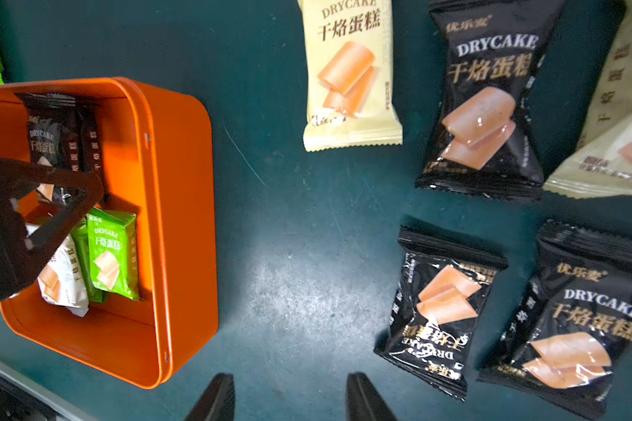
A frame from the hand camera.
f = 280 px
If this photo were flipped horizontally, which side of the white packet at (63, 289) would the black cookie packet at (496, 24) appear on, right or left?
Left.

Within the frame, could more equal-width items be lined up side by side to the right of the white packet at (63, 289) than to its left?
Yes.

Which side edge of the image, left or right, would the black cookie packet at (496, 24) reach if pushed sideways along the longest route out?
Left.

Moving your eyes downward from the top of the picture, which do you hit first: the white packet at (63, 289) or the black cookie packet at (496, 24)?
The black cookie packet.

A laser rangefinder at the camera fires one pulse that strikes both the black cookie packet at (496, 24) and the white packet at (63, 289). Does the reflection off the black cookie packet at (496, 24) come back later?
No.

